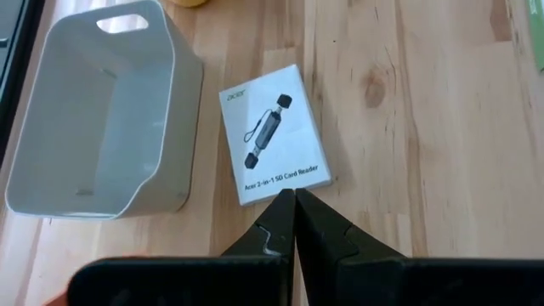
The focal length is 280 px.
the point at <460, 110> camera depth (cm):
23.1
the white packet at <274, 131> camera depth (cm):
25.4
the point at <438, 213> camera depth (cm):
21.7
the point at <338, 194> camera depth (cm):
24.1
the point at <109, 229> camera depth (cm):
29.9
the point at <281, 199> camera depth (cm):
9.4
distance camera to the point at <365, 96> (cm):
25.6
